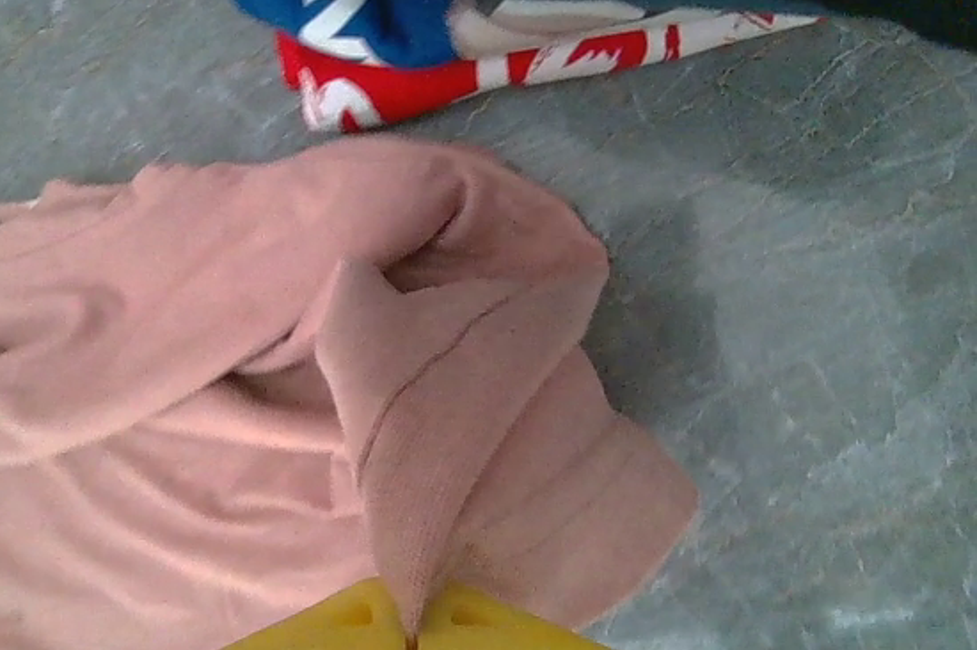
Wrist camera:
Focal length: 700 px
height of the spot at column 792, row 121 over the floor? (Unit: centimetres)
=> 0.0 centimetres
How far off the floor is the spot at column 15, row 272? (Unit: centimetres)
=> 2.3 centimetres
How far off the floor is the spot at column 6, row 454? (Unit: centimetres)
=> 3.1 centimetres
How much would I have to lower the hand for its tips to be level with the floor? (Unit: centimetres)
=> 16.8 centimetres
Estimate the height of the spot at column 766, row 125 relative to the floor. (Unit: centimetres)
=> 0.0 centimetres
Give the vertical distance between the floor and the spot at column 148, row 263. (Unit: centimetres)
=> 1.6 centimetres
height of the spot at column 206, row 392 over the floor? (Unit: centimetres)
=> 1.7 centimetres
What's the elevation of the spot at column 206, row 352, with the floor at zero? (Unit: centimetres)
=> 2.3 centimetres
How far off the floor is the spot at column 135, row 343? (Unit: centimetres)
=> 2.1 centimetres
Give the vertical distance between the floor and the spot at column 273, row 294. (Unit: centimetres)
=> 2.0 centimetres
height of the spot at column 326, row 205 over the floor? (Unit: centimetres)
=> 1.8 centimetres
